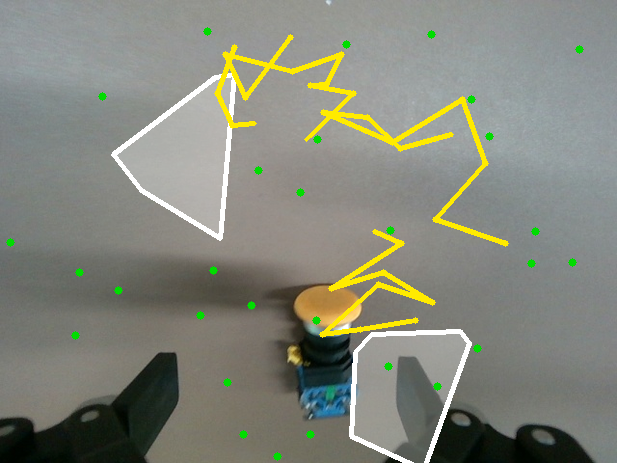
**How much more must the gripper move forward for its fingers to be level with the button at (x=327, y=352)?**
The button at (x=327, y=352) is 5.3 cm ahead.

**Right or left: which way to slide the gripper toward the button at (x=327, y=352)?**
Right, as far as I can tell.

